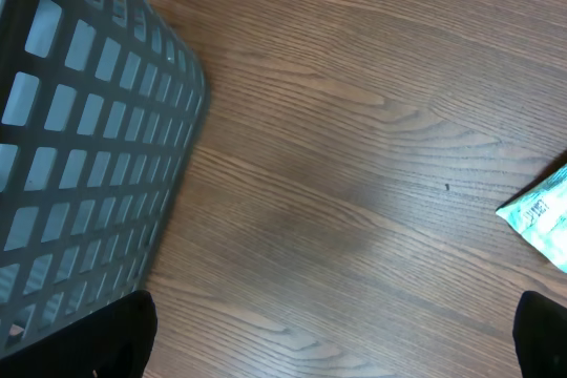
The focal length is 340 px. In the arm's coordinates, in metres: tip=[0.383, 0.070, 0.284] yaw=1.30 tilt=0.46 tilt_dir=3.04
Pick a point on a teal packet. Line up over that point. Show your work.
Teal packet: pixel (554, 214)
Going straight down, the gripper lands at: (350, 218)
Offset right in the image: about 0.206 m
Offset up in the image: about 0.009 m
Image right, in the arm's axes = (cos(yaw), sin(yaw)) = (cos(1.30), sin(1.30)) = (0.267, 0.964)
Image up, in the arm's axes = (-sin(yaw), cos(yaw)) = (-0.964, 0.267)
Move = offset right * image right + offset up * image up = 0.206 * (0.267, 0.964) + 0.009 * (-0.964, 0.267) = (0.046, 0.201) m
Target = tip + move = (0.383, 0.070) + (0.046, 0.201) = (0.429, 0.271) m
Distance to move = sqrt(0.046^2 + 0.201^2) = 0.206 m
Lined up to begin with (within 0.02 m)? 0.206 >= 0.02, so no
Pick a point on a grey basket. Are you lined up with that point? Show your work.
Grey basket: pixel (100, 88)
Going straight down, the gripper lands at: (350, 218)
Offset right in the image: about -0.157 m
Offset up in the image: about 0.097 m
Image right, in the arm's axes = (cos(yaw), sin(yaw)) = (cos(1.30), sin(1.30)) = (0.267, 0.964)
Image up, in the arm's axes = (-sin(yaw), cos(yaw)) = (-0.964, 0.267)
Move = offset right * image right + offset up * image up = -0.157 * (0.267, 0.964) + 0.097 * (-0.964, 0.267) = (-0.135, -0.125) m
Target = tip + move = (0.383, 0.070) + (-0.135, -0.125) = (0.248, -0.055) m
Distance to move = sqrt((-0.135)^2 + (-0.125)^2) = 0.184 m
Lined up (within 0.02 m)? 0.184 >= 0.02, so no
